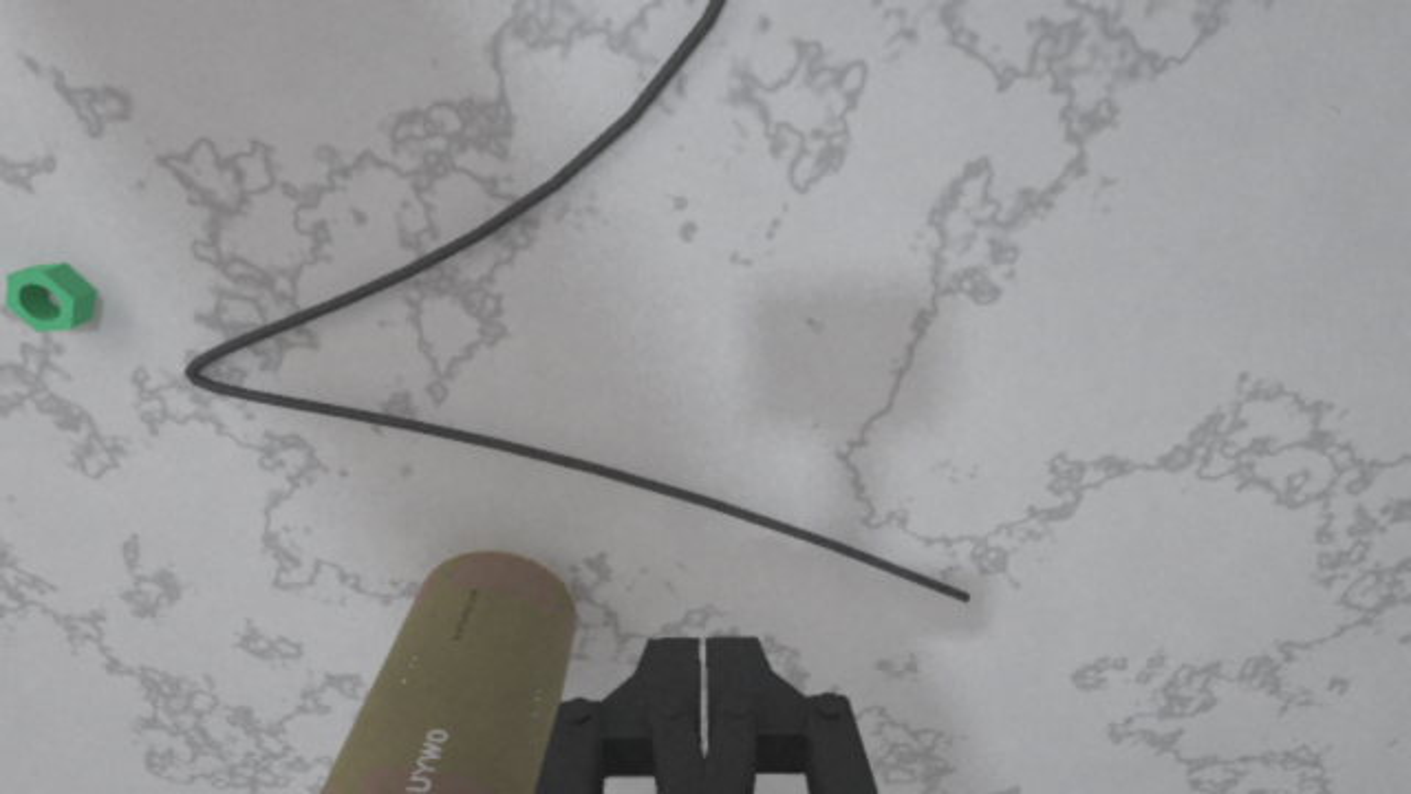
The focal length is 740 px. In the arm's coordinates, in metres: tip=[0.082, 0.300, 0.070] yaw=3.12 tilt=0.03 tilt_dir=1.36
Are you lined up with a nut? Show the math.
Nut: pixel (38, 303)
Where the gripper would land: (700, 425)
Gap right in the picture: about -0.178 m
Gap up in the picture: about 0.042 m
Picture right, in the arm's axes = (cos(yaw), sin(yaw)) = (cos(3.12), sin(3.12)) = (-1.000, 0.022)
Picture up, in the arm's axes = (-sin(yaw), cos(yaw)) = (-0.022, -1.000)
Move = gap right * picture right + gap up * picture up = -0.178 * (-1.000, 0.022) + 0.042 * (-0.022, -1.000) = (0.177, -0.046) m
New position = tip + move = (0.082, 0.300) + (0.177, -0.046) = (0.259, 0.254) m
Distance to move = sqrt(0.177^2 + (-0.046)^2) = 0.183 m
Lined up (within 0.02 m)? 0.183 >= 0.02, so no
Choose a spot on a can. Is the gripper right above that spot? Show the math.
Can: pixel (466, 684)
Where the gripper would land: (700, 425)
Gap right in the picture: about -0.061 m
Gap up in the picture: about -0.043 m
Picture right, in the arm's axes = (cos(yaw), sin(yaw)) = (cos(3.12), sin(3.12)) = (-1.000, 0.022)
Picture up, in the arm's axes = (-sin(yaw), cos(yaw)) = (-0.022, -1.000)
Move = gap right * picture right + gap up * picture up = -0.061 * (-1.000, 0.022) + (-0.043) * (-0.022, -1.000) = (0.062, 0.042) m
New position = tip + move = (0.082, 0.300) + (0.062, 0.042) = (0.144, 0.342) m
Distance to move = sqrt(0.062^2 + 0.042^2) = 0.075 m
Lined up (within 0.02 m)? 0.075 >= 0.02, so no
